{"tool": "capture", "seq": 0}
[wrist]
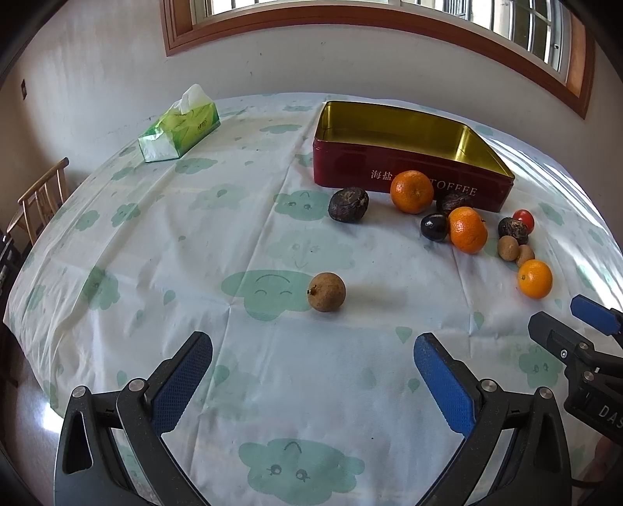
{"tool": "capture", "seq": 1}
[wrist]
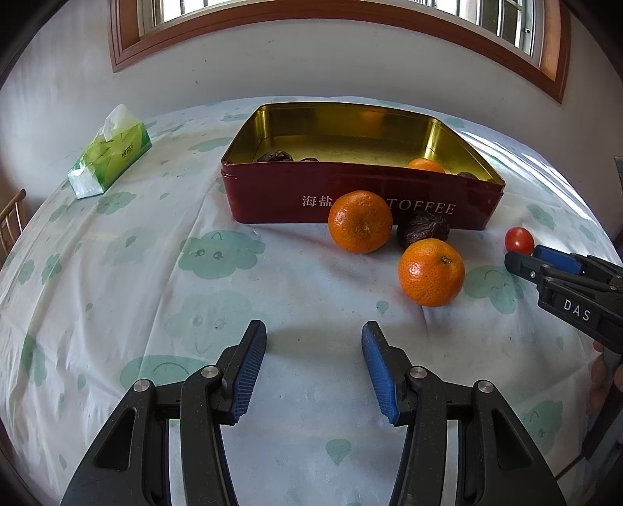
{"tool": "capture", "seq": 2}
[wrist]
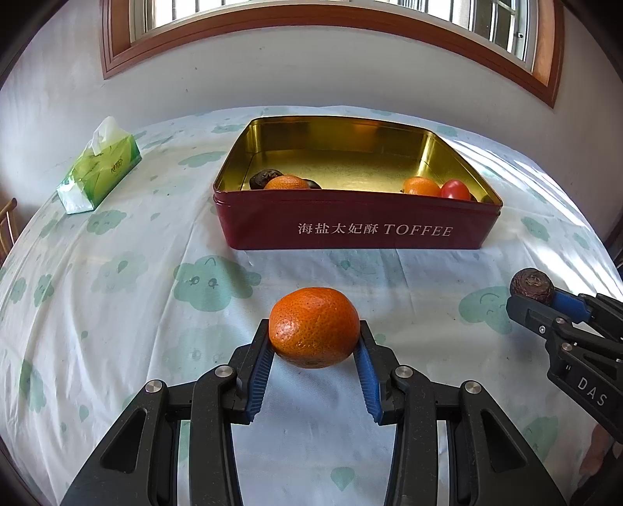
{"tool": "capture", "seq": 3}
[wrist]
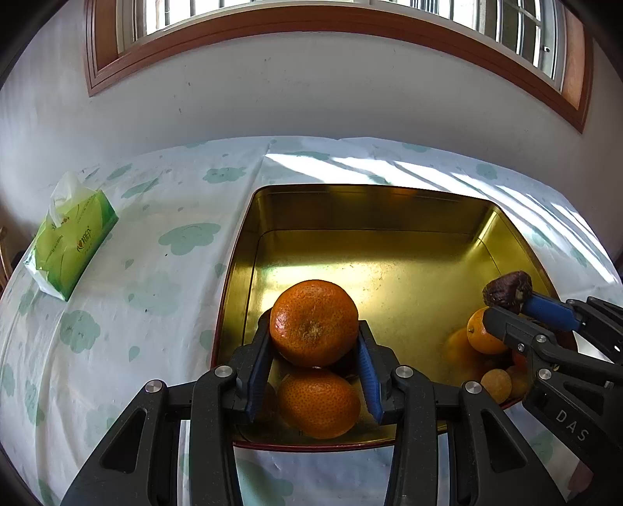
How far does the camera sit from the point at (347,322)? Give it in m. 0.096 meters
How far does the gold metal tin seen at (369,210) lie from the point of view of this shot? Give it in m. 0.203 meters
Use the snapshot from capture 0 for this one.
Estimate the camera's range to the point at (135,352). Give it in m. 0.133 meters
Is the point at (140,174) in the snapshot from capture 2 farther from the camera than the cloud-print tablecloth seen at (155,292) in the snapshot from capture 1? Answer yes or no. Yes
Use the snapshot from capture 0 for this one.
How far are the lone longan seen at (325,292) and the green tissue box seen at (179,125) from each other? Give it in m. 0.359 meters
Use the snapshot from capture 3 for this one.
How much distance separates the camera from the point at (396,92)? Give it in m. 0.401 meters
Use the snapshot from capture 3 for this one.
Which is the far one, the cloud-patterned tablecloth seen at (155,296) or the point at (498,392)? The cloud-patterned tablecloth seen at (155,296)
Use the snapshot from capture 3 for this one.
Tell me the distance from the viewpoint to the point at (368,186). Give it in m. 0.184 meters
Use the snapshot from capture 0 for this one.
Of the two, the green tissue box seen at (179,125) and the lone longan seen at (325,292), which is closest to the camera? The lone longan
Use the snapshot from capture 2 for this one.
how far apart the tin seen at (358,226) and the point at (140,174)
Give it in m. 0.319 meters
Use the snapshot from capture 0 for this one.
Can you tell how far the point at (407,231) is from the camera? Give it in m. 0.200 meters
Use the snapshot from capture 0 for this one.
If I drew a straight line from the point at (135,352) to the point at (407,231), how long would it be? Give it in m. 0.245 meters
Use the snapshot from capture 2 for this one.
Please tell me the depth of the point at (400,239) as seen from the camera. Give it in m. 0.173 meters
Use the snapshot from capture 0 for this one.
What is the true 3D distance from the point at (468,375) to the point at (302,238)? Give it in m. 0.158 meters
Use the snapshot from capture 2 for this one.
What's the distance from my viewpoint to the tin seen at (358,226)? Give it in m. 0.162 meters
